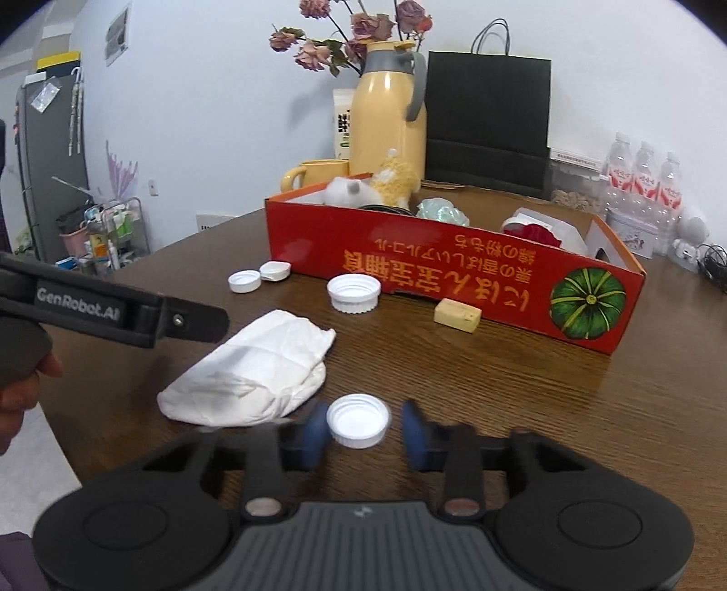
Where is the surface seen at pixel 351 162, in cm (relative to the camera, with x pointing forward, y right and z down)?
(55.8, -2.3, -29.8)

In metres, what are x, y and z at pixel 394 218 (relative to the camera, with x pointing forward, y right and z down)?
(0.242, 0.022, -0.082)

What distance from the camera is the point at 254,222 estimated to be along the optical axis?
497 mm

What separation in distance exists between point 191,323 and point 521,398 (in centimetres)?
18.2

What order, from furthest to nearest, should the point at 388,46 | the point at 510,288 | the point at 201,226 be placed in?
1. the point at 201,226
2. the point at 388,46
3. the point at 510,288

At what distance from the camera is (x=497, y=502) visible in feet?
0.393

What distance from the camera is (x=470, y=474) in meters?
0.069

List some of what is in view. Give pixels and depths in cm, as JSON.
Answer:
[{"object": "white cap", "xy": [358, 420], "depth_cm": 15.7}]

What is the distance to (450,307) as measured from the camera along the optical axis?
246 millimetres

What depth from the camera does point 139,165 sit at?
1291 mm

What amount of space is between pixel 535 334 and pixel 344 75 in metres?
0.830

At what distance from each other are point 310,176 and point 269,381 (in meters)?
0.491

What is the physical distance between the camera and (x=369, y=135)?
507 millimetres

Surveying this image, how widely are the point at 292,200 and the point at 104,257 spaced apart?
5.555ft

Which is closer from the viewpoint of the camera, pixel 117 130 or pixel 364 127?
pixel 364 127

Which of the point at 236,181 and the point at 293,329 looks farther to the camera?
the point at 236,181

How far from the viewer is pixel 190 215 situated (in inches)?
49.28

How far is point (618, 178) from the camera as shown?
1.569ft
